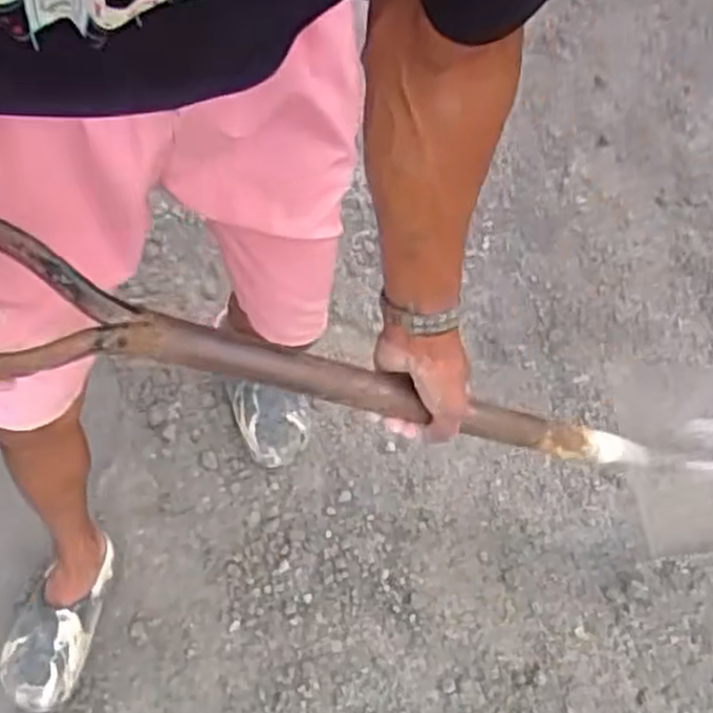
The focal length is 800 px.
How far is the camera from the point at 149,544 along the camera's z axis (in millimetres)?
1211

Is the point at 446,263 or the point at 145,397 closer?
the point at 446,263

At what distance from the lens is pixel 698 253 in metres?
1.510

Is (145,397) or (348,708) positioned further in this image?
(145,397)

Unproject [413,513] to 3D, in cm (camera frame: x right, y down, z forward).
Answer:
(9.0, 25.4, 127.6)

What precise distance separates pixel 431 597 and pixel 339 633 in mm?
156

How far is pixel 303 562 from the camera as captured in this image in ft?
4.005

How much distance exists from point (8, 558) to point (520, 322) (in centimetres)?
92.9

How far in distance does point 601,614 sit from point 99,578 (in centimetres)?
77.3

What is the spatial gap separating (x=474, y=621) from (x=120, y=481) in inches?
23.60

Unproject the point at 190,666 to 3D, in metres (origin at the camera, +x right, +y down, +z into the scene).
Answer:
(-0.249, 0.463, 1.138)

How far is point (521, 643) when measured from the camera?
120.6 centimetres

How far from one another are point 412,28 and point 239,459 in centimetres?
93.0

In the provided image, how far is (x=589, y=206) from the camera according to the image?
152.1 cm

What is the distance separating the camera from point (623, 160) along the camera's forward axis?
5.124 feet

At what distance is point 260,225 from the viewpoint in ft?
2.336

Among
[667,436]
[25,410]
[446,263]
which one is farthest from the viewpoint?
[667,436]

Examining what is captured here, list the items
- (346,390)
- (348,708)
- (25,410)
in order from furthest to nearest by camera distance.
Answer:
(348,708) > (25,410) > (346,390)

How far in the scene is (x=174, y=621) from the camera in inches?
45.64

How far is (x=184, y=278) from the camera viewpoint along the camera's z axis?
1401mm

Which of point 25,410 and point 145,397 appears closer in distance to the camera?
point 25,410

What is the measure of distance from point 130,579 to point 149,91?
2.861 ft

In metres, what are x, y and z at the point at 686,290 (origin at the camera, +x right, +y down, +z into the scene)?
(0.572, -0.106, 1.478)
